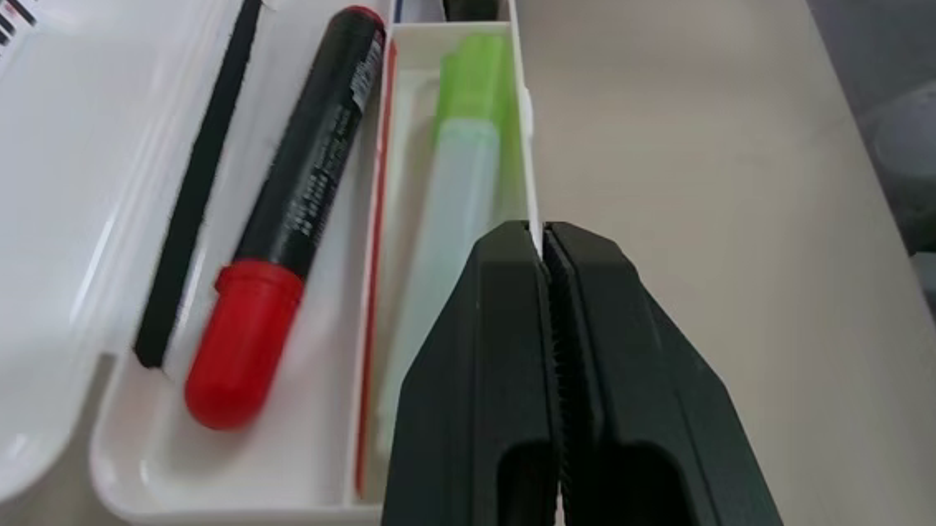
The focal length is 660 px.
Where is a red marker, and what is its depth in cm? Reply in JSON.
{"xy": [263, 282], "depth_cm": 14.3}
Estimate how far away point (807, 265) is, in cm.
17.0
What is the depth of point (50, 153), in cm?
14.1
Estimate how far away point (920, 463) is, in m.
0.139
